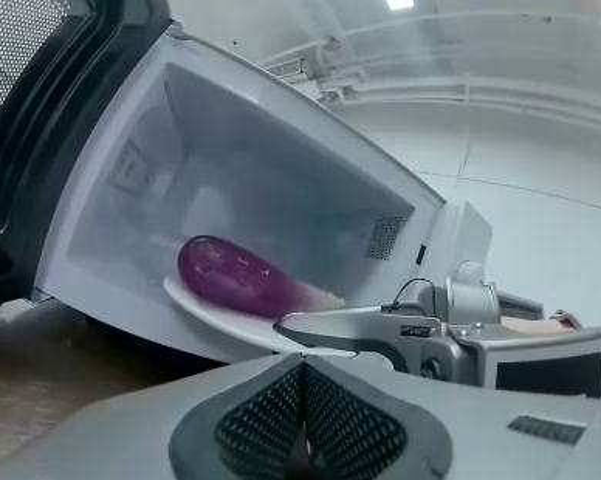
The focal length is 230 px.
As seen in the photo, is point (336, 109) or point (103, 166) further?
point (336, 109)

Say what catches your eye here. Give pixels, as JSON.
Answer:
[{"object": "eggplant", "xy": [230, 273]}, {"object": "plate", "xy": [206, 313]}]

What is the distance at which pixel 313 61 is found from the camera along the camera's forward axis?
2.329 meters

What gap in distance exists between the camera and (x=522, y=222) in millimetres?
1409

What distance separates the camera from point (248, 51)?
274.5 centimetres

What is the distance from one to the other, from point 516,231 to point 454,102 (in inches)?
48.80

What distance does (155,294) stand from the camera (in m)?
0.162

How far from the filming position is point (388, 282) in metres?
0.238

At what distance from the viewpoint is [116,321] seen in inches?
5.66

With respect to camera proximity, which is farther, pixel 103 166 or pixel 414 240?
pixel 414 240

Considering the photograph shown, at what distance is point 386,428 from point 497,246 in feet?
6.764

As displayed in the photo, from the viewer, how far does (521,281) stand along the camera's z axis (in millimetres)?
1306

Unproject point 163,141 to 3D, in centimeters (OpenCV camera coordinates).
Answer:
(-17.7, -12.6, 26.4)

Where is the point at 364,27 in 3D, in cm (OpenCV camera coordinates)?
(56.7, -192.9, 161.8)

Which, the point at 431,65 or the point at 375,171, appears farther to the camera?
the point at 431,65

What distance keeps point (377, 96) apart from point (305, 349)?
2.608 meters

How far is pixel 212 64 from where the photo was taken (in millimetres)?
156

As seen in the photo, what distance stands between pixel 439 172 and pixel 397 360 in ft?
7.436
